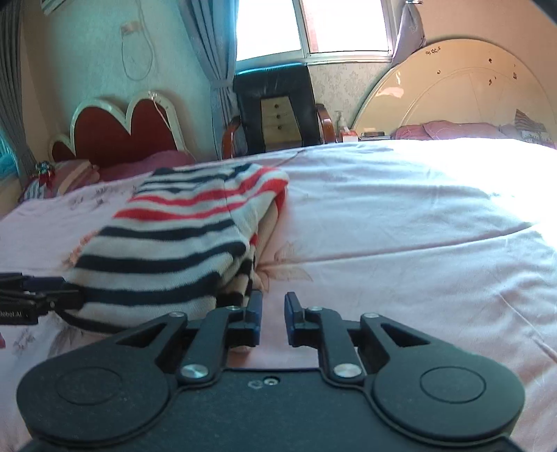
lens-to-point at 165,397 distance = 0.05 m.
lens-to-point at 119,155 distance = 1.66 m.
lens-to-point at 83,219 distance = 0.44 m.
